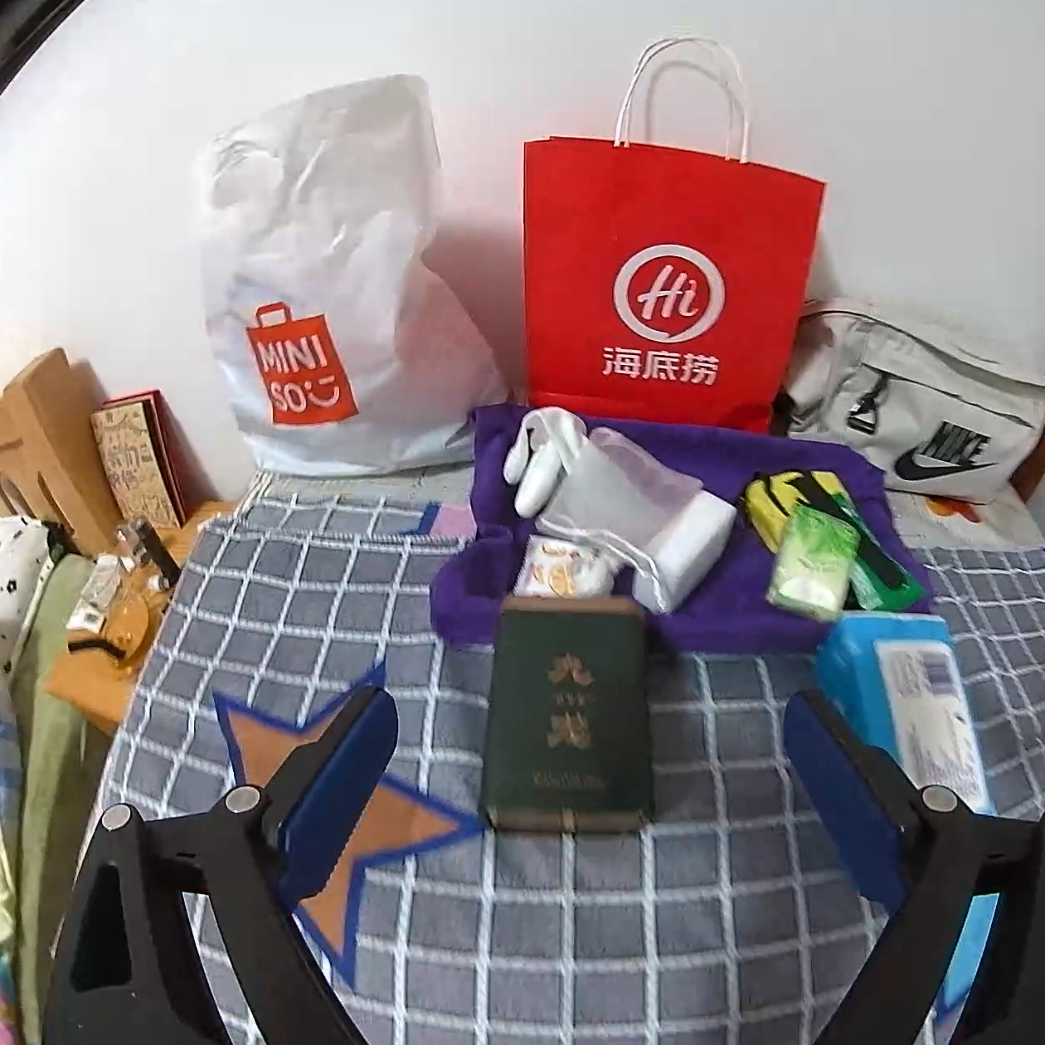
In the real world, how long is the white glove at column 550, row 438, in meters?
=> 0.081 m
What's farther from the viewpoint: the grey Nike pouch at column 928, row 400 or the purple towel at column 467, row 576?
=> the grey Nike pouch
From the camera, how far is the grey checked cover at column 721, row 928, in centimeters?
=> 21.1 cm
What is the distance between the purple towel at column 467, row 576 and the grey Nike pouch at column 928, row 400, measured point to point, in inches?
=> 17.3 in
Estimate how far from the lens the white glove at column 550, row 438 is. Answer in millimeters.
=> 354 mm
